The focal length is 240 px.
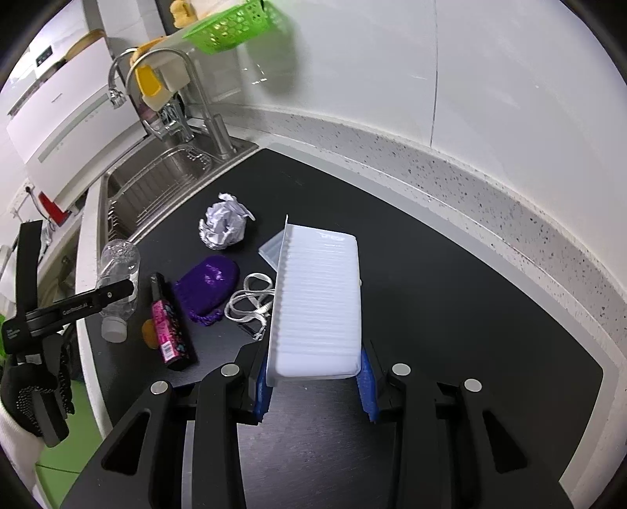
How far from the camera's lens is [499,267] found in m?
0.21

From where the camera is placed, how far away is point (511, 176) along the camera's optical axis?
6.93 inches

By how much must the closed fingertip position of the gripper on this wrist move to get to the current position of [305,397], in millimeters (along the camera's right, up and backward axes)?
(-9, -72, -48)

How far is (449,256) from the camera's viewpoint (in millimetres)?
227

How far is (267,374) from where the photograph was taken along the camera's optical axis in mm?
78

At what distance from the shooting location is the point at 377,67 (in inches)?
7.91

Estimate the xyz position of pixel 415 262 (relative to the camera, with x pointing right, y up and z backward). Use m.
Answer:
(0.101, 0.003, -0.230)

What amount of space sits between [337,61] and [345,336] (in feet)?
1.06

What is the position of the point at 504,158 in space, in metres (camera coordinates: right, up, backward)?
(0.192, 0.109, -0.170)

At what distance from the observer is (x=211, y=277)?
25.4 centimetres

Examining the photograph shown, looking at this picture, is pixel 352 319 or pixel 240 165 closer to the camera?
pixel 352 319

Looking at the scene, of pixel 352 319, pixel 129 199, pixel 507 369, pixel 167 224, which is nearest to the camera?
pixel 352 319

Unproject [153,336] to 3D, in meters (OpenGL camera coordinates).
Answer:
(-0.179, -0.079, -0.215)

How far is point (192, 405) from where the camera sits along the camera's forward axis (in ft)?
0.20

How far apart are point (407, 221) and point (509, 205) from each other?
0.12m

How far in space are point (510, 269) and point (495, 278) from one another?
0.03 meters

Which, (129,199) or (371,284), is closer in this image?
(371,284)

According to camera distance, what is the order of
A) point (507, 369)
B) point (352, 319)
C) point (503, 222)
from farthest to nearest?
point (503, 222) → point (507, 369) → point (352, 319)

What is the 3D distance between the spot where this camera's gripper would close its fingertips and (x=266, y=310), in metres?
0.10

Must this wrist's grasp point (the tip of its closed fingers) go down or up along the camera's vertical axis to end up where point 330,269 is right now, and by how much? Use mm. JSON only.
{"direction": "up", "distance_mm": 35}

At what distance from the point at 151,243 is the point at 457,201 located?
0.44 meters

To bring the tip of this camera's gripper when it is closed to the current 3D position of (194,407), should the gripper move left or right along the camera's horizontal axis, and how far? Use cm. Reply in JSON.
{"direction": "left", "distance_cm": 4.1}

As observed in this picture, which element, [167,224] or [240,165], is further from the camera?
[240,165]

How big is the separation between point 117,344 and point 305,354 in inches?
11.98

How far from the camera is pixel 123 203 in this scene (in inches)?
20.17

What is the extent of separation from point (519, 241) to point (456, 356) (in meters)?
0.16

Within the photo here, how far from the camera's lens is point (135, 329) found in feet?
0.78
